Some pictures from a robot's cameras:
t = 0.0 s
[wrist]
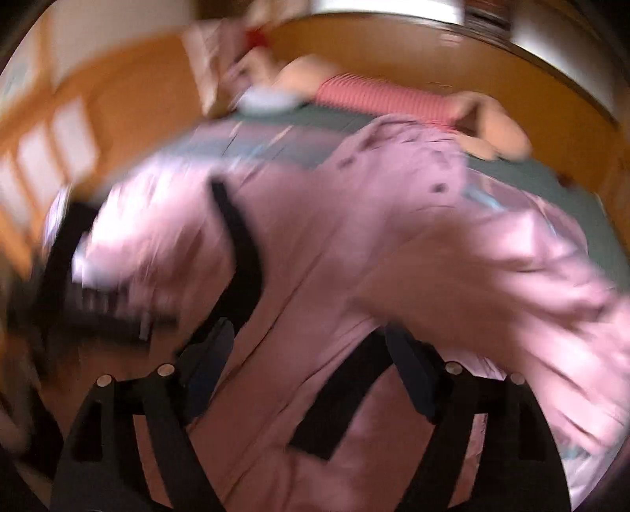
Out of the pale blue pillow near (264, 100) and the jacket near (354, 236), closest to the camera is the jacket.
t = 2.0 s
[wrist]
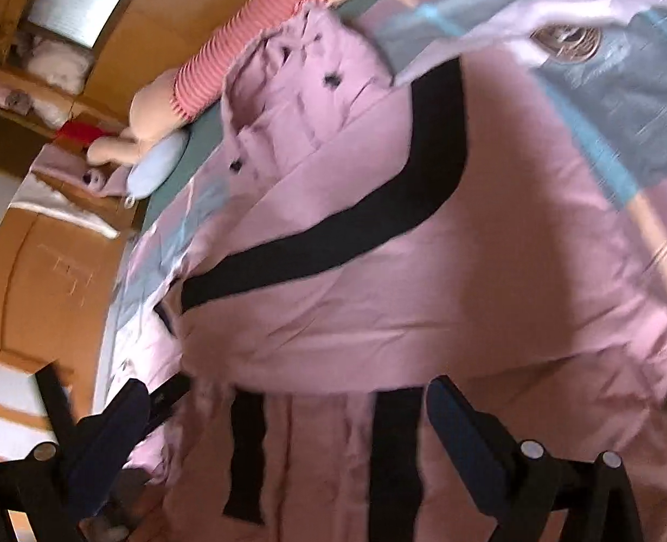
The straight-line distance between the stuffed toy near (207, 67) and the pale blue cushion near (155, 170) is 38.0 cm.
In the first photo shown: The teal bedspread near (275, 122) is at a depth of 69.6 cm.
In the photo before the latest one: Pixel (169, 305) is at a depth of 25.0 cm.
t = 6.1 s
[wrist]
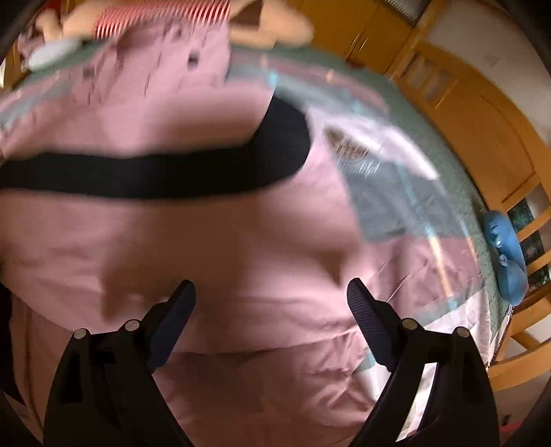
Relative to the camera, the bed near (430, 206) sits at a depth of 33.5 cm.
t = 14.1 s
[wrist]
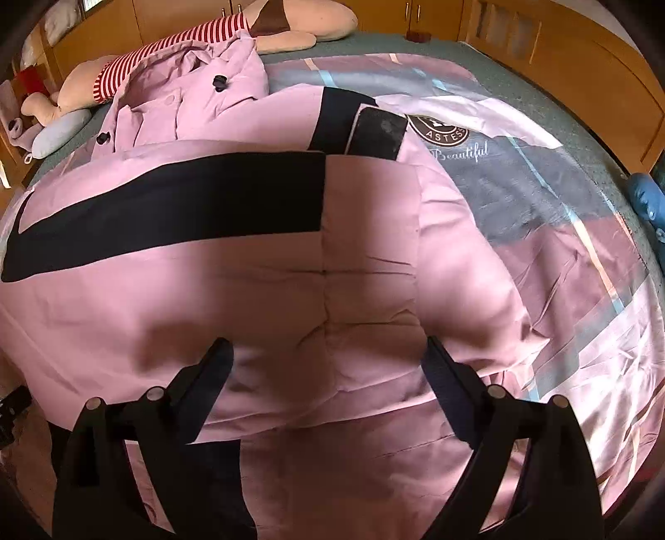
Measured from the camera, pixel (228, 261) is 10.5 cm away.
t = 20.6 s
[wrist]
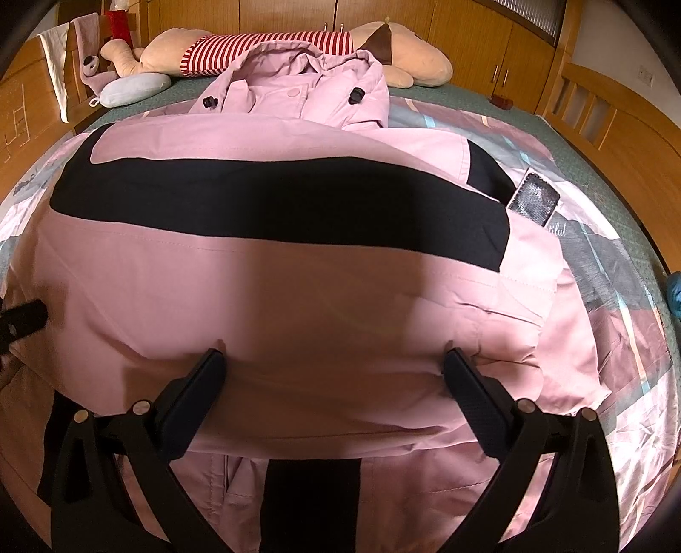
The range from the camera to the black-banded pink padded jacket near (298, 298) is 10.8 cm.
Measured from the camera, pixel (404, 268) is 11.0 cm away.
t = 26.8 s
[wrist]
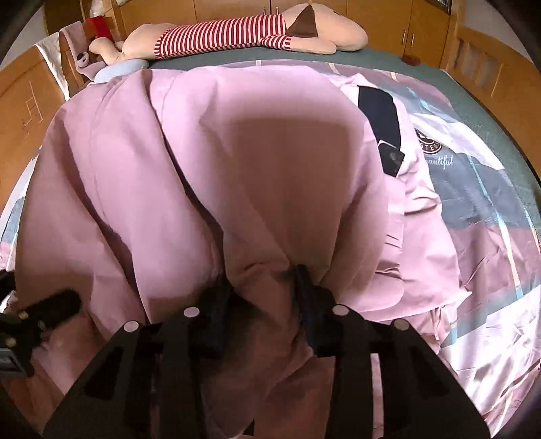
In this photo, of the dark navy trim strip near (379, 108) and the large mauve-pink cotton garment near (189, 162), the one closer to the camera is the large mauve-pink cotton garment.
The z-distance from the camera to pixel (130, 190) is 9.3 cm.
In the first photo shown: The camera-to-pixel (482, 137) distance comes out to 61.9 cm.
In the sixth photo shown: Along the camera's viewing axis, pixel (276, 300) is 9.8 cm out.
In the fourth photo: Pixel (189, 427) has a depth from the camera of 6.5 cm.
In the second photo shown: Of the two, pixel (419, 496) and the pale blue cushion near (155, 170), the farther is the pale blue cushion near (155, 170).
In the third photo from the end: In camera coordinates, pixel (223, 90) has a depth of 21.9 cm.
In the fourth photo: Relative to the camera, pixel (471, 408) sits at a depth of 6.4 cm.
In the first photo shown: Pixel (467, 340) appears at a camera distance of 20.7 cm.
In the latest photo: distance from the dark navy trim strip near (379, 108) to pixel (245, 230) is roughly 18.9 cm
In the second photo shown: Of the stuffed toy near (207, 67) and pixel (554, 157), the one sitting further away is the stuffed toy near (207, 67).
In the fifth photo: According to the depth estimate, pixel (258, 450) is 9.2 cm from the camera.
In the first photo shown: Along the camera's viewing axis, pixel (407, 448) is 15.5 cm out.
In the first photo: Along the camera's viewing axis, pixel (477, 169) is 54.6 cm out.
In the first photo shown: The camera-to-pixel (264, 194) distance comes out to 39.0 cm.
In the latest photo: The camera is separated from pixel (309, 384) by 9.6 cm.
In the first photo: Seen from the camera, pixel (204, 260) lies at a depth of 31.3 cm.
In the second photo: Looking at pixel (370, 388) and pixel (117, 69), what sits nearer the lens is pixel (370, 388).
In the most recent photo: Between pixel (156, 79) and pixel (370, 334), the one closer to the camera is pixel (370, 334).
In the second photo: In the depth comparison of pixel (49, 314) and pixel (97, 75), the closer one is pixel (49, 314).
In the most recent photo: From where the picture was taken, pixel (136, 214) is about 9.1 cm away.
